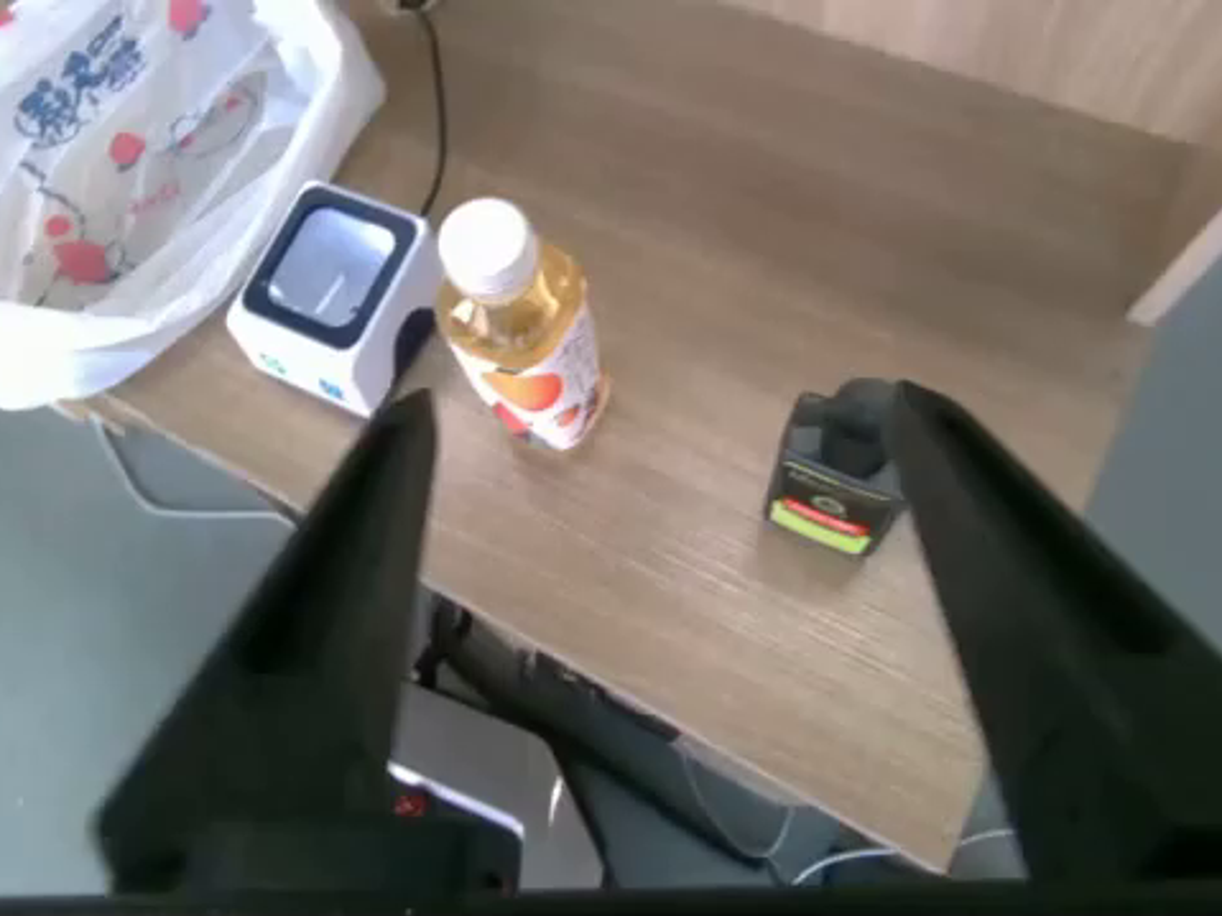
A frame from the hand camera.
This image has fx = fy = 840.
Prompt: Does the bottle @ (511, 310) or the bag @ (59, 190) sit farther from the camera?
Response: bag

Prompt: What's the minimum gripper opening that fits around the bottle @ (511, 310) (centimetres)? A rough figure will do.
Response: 7

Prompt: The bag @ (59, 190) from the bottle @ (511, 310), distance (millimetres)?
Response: 437

